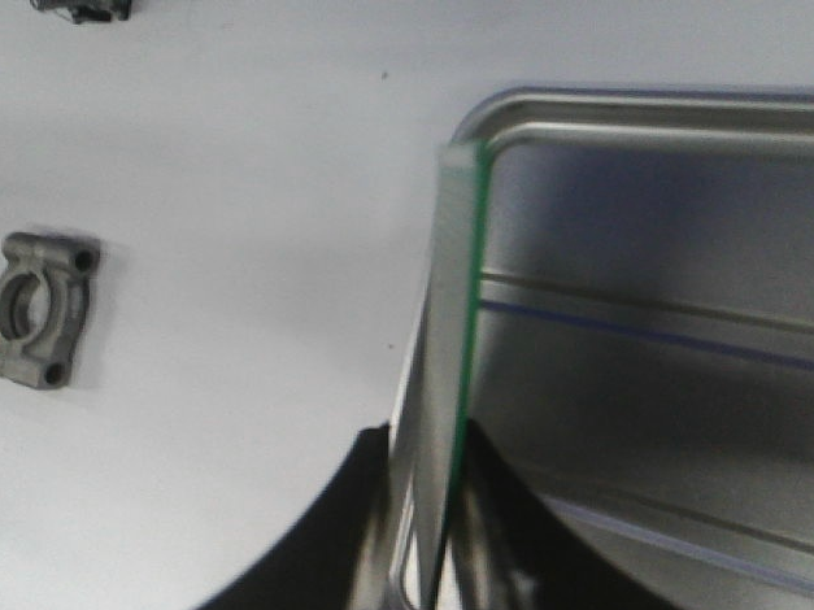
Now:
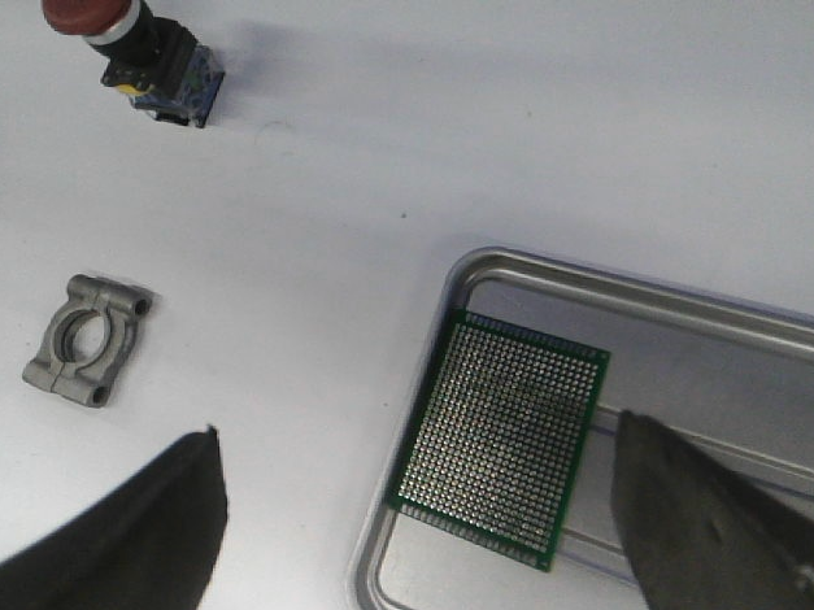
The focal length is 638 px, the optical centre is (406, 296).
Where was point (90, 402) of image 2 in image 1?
[43, 384]
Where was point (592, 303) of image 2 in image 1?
[679, 148]
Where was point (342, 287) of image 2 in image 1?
[315, 193]
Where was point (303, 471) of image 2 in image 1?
[296, 447]
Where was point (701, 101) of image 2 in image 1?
out of view
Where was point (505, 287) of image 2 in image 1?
[541, 150]
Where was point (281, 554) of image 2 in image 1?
hidden
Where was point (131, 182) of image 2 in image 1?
[60, 106]
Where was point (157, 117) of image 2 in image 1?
[75, 17]
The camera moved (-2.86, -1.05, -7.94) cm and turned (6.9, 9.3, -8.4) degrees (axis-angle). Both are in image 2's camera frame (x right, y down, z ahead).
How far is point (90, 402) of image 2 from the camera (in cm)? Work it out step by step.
Match in image 1: (43, 384)
Lens distortion: small
With the camera's turn undone = (43, 384) rotated by (-6.9, -9.3, 8.4) degrees = (-136, 409)
Disparity in x = -136 - 90 = -226 px
Pixels from centre = -136 - 406 = -542 px
Depth = (focal length · move right - pixels from centre · move ahead) / disparity = (638 · (-2.86) - (-542) · (-7.94)) / (-226) = (-1824.68 - 4303.48) / (-226) = -6128.16 / (-226) = 27.1 cm
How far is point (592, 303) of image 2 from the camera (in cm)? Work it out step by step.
Match in image 1: (679, 148)
Lens distortion: small
With the camera's turn undone = (679, 148) rotated by (-6.9, -9.3, 8.4) degrees = (572, 264)
Disparity in y = 264 - 303 = -39 px
Pixels from centre = 264 - 296 = -32 px
Depth = (focal length · move down - pixels from centre · move ahead) / disparity = (638 · (-1.05) - (-32) · (-7.94)) / (-39) = (-669.9 - 254.08) / (-39) = -923.98 / (-39) = 23.7 cm
